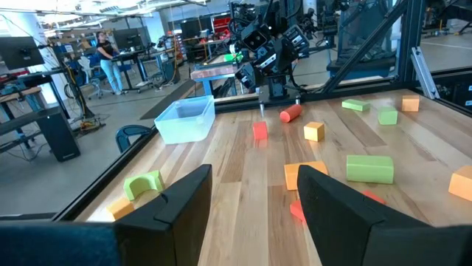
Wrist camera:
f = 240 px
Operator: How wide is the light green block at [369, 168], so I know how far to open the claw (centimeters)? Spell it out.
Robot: Four centimetres
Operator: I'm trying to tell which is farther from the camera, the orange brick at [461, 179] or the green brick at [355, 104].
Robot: The green brick
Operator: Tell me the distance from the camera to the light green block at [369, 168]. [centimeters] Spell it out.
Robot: Thirty-four centimetres
